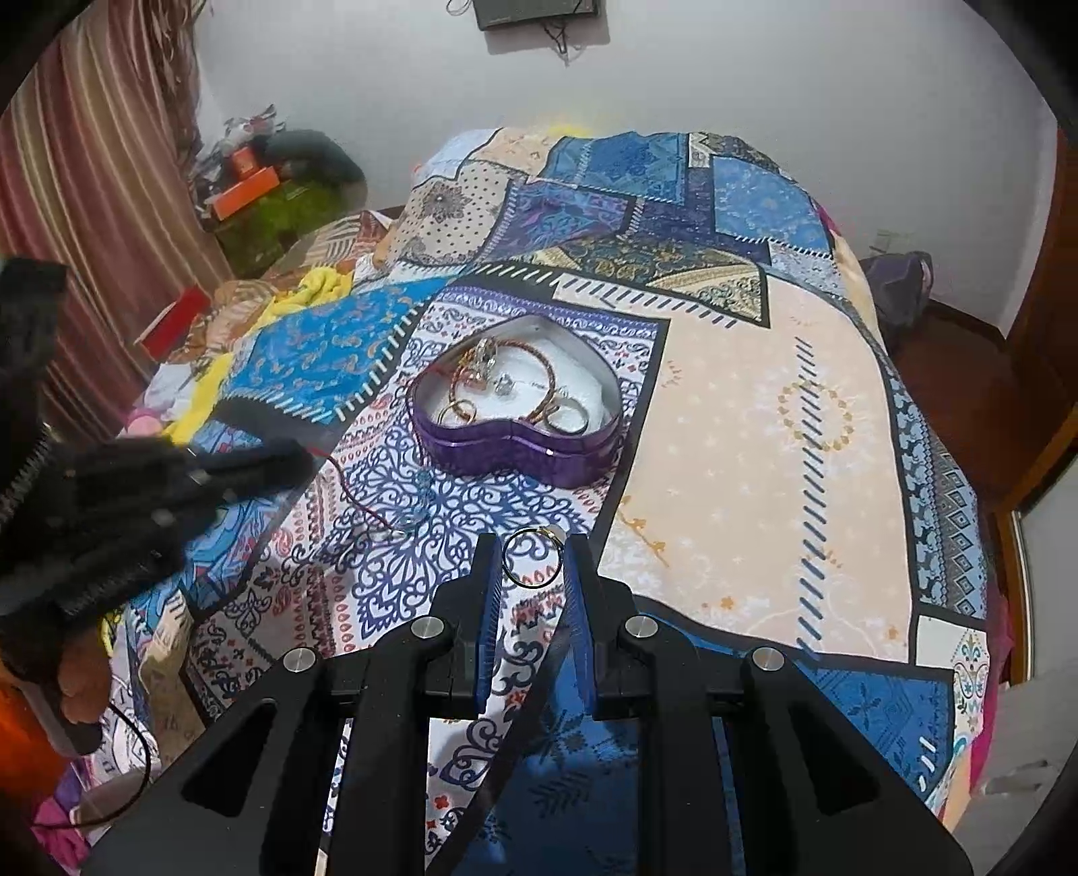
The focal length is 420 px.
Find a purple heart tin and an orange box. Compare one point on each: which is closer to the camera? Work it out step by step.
Purple heart tin: at (488, 445), depth ~ 18.7 cm
Orange box: at (263, 180), depth ~ 109.3 cm
Compare the depths: 18.7 < 109.3
Closer to the camera: purple heart tin
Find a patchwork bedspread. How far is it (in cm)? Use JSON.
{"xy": [780, 497], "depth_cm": 17.8}
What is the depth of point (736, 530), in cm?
17.1
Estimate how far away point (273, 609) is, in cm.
16.7
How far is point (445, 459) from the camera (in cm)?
19.5
